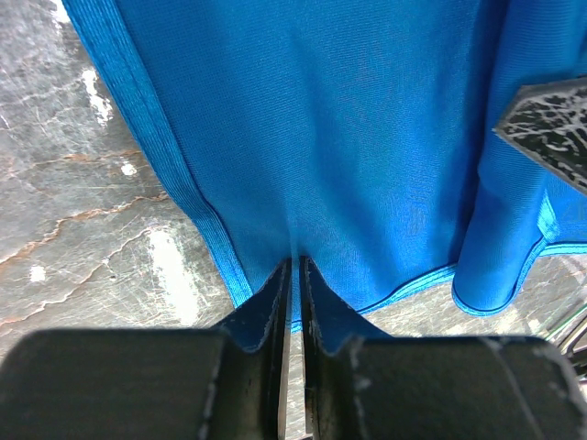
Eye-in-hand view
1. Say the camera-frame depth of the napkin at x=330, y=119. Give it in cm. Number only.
11.1
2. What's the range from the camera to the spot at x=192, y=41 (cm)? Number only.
8.4
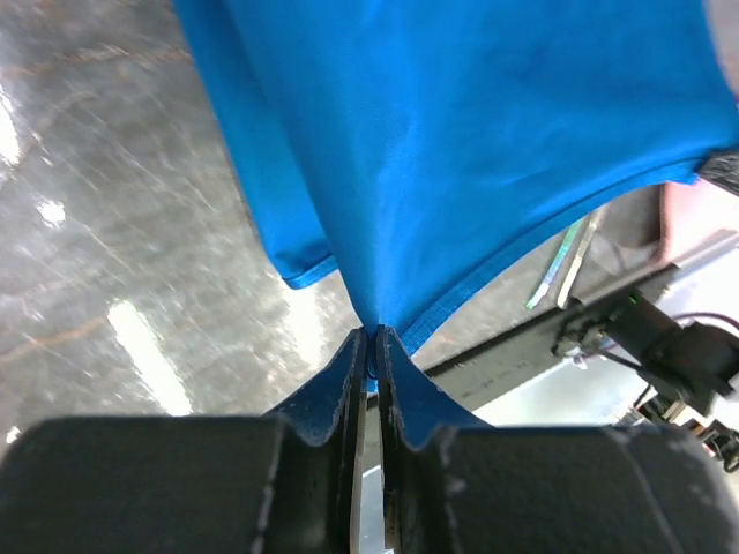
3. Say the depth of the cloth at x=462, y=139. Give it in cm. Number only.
21.4
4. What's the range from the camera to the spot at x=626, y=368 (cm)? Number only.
79.5
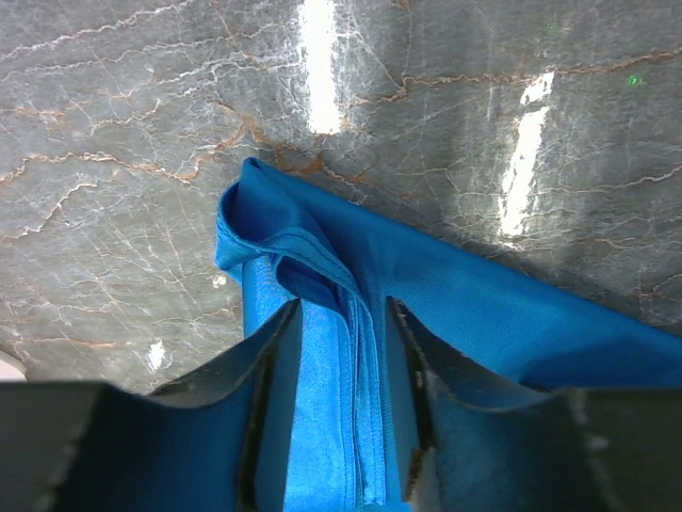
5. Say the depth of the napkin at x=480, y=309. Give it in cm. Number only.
15.8
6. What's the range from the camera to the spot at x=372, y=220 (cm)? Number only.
14.7
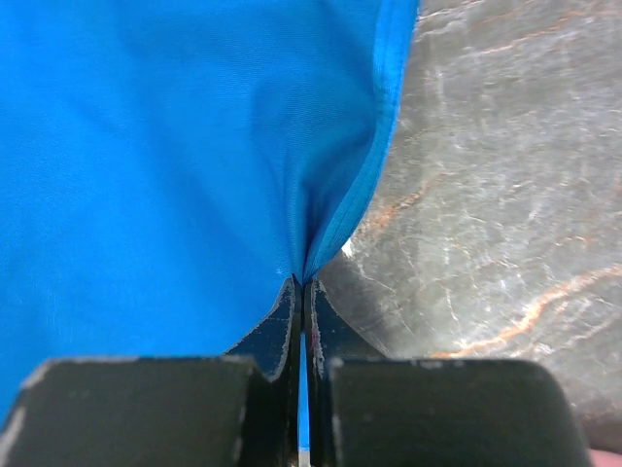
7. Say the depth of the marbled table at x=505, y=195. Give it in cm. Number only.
19.5
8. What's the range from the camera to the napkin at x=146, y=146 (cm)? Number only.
18.1
